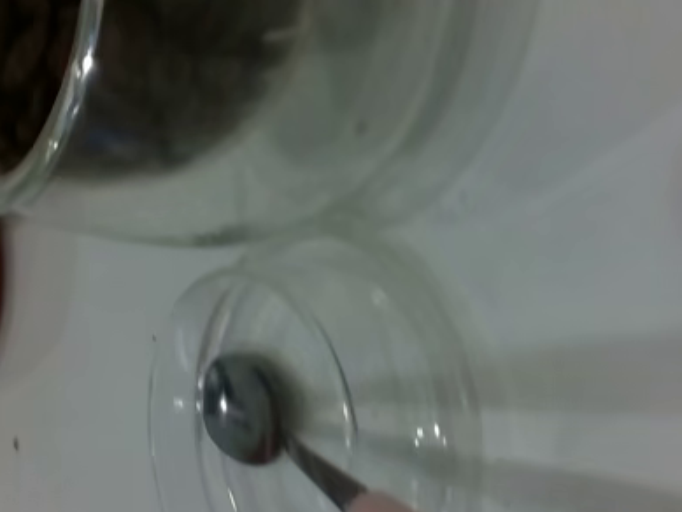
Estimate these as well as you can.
[INFO] farther of the surface at <291, 386> and the surface at <574, 4>: the surface at <291, 386>
[INFO] the pink spoon at <332, 483> z distance from camera: 213 millimetres
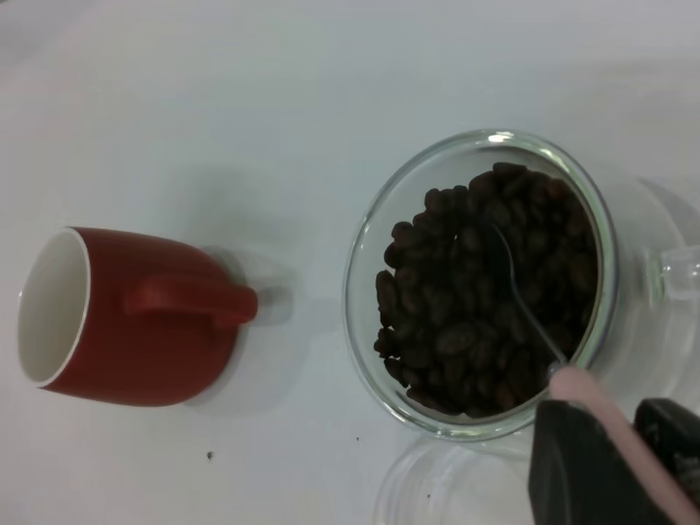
[INFO] farther of the surface at <563, 194> and the surface at <200, 497>: the surface at <200, 497>
[INFO] the bowl partly buried at <505, 264> z distance from camera: 188 millimetres
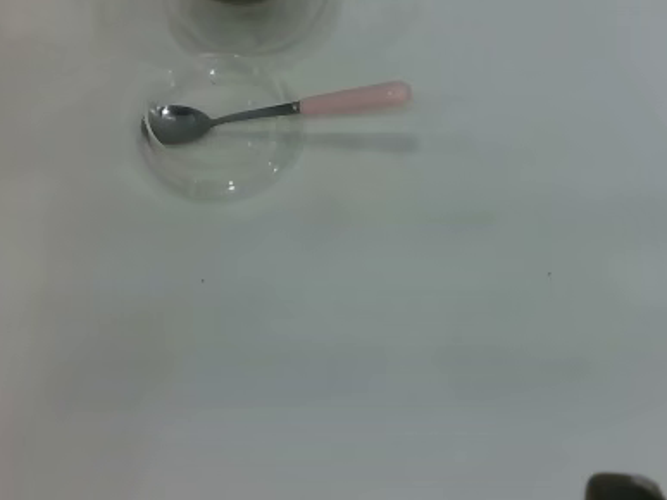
[INFO] farther of the surface at <302, 85> and the surface at <364, 431>: the surface at <302, 85>
[INFO] the surface at <349, 176> z distance from camera: 550 millimetres
